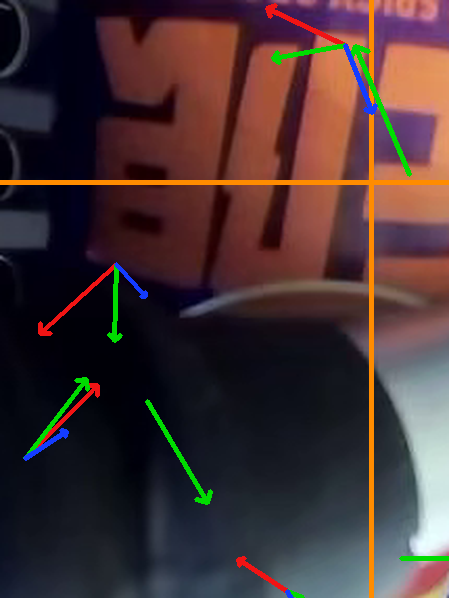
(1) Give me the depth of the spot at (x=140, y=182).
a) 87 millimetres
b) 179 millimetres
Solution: a
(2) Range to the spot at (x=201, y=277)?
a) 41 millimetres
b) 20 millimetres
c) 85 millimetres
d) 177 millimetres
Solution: c
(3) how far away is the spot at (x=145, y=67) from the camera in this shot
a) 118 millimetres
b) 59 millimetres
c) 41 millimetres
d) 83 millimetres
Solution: d
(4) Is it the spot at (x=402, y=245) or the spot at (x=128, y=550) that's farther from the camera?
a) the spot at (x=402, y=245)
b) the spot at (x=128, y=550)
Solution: a
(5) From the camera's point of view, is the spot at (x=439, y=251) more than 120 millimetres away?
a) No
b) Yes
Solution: a
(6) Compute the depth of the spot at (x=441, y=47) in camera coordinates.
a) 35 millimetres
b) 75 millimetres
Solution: b
